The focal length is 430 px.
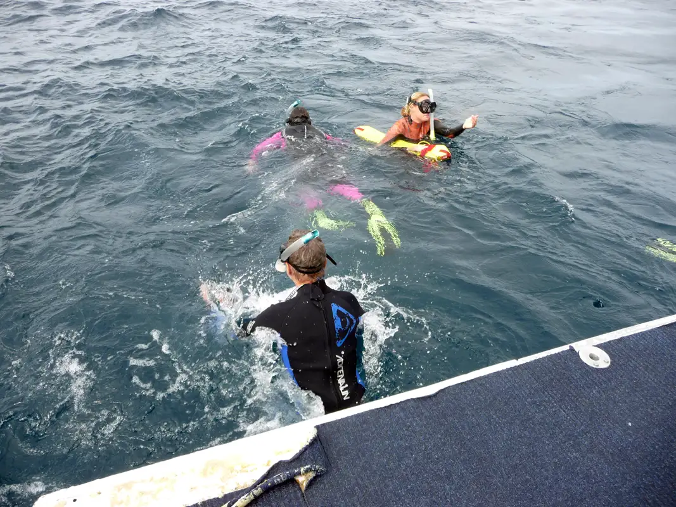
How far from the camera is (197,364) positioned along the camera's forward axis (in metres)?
3.71

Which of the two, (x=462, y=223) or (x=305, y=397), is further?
(x=462, y=223)

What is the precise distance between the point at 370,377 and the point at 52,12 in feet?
66.5

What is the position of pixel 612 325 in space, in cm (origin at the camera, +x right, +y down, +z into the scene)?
(267, 70, 416)

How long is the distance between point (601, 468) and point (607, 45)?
18713 mm

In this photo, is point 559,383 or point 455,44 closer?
point 559,383

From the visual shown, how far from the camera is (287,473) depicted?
1810 mm

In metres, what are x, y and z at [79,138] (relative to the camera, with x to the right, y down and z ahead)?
(-4.76, -2.12, 7.87)

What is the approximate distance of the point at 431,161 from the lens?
23.1 ft

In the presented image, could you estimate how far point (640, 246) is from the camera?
5.32 meters

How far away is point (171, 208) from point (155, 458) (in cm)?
370

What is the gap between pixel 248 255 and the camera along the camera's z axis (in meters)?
5.07

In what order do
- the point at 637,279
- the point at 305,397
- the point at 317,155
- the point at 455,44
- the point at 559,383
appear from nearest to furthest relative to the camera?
the point at 559,383
the point at 305,397
the point at 637,279
the point at 317,155
the point at 455,44

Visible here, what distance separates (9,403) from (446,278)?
4146 mm

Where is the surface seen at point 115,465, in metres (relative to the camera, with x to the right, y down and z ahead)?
(-1.55, 1.48, 2.99)

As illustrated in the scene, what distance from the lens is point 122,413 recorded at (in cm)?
332

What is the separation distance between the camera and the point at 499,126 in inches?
345

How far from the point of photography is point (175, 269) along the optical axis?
191 inches

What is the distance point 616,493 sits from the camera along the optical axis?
185cm

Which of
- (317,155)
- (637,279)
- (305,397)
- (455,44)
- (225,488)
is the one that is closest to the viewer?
(225,488)

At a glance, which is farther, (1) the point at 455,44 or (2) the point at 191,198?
(1) the point at 455,44

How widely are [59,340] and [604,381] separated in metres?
4.34

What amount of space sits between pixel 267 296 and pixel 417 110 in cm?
425
